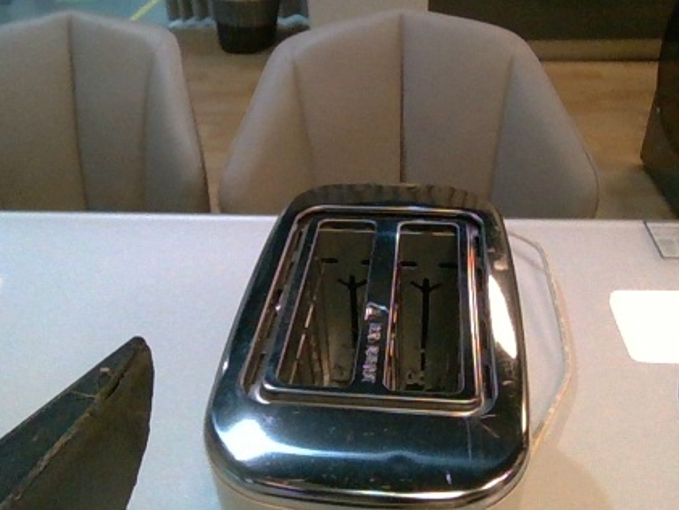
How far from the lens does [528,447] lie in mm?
276

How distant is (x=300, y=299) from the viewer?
14.19 inches

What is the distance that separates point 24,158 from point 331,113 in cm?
47.5

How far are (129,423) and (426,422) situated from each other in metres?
0.206

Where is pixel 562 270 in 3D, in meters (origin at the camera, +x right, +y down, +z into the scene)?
(0.234, 0.016, 0.668)

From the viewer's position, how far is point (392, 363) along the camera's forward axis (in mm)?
322

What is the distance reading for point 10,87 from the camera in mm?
944

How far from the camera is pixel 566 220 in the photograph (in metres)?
0.752

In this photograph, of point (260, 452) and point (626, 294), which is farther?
point (626, 294)

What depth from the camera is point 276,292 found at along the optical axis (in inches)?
14.40

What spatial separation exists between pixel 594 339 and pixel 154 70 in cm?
67.4

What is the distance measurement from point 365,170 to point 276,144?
141 mm

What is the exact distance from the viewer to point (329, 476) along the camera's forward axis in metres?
0.266

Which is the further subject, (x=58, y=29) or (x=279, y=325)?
(x=58, y=29)

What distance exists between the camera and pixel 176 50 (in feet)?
2.983

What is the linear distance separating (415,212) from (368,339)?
4.76 inches

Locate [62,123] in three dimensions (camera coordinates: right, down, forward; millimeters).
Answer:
(-415, -198, 965)

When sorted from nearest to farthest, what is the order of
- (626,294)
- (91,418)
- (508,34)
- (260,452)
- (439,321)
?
1. (91,418)
2. (260,452)
3. (439,321)
4. (626,294)
5. (508,34)

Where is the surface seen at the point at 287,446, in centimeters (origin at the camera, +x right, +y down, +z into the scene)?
(-2.2, 8.0, 27.7)

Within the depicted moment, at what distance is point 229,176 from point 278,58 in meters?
0.179

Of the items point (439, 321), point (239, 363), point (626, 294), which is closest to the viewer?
point (239, 363)

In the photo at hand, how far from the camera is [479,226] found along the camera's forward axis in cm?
40.4

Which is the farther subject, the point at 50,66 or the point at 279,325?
the point at 50,66
